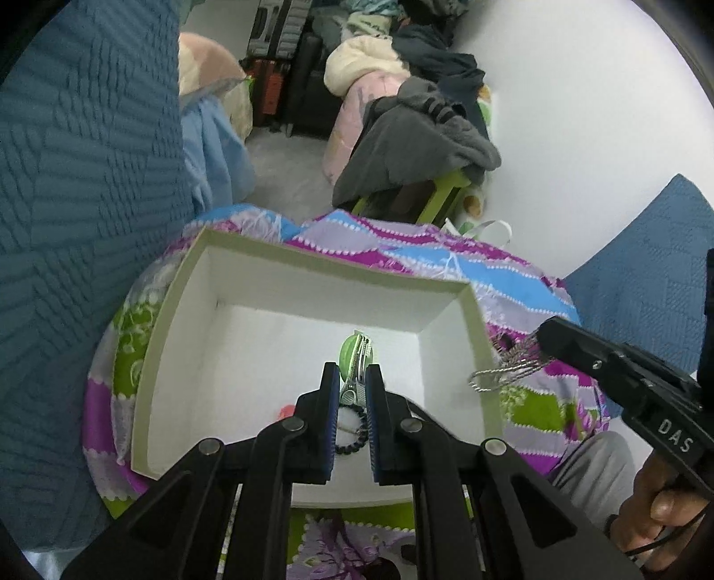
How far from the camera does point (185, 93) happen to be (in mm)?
196

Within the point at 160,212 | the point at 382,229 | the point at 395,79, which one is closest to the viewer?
the point at 160,212

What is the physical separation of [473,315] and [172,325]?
241mm

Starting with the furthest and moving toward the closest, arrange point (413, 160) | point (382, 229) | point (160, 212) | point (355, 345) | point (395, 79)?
point (395, 79) > point (413, 160) > point (382, 229) > point (160, 212) > point (355, 345)

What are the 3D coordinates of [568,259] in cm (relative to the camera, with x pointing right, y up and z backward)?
(56.4, 10.3, -54.1)

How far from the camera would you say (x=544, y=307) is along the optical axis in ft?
1.373

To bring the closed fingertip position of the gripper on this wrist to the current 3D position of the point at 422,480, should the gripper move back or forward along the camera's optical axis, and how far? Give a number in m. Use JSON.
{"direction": "back", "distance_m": 0.074}

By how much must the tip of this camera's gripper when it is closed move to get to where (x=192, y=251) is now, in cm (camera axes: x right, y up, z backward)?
(-11.4, 6.9, -4.2)

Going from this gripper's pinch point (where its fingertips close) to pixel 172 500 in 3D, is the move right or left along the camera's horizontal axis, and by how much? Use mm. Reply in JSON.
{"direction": "left", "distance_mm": 44}

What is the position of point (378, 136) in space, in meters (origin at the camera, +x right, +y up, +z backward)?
(0.082, 0.484, -0.711)

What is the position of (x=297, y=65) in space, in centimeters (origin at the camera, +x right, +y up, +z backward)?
(-26.0, 114.7, -96.3)

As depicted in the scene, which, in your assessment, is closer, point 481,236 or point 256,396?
point 256,396

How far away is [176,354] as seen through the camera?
0.543ft

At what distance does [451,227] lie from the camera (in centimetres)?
73.2

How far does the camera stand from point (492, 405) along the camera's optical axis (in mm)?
185

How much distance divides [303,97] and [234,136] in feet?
3.412

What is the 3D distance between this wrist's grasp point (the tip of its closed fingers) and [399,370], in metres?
0.172

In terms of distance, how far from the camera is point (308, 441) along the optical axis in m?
0.073

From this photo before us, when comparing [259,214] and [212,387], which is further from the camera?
[259,214]

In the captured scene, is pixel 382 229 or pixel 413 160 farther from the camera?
pixel 413 160

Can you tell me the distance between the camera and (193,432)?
19.0cm

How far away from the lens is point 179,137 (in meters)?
0.190

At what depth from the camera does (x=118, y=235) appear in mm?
139

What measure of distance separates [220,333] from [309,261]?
0.407ft

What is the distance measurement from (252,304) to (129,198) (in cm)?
16.3

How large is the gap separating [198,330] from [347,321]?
15.3 centimetres

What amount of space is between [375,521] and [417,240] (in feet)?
1.448
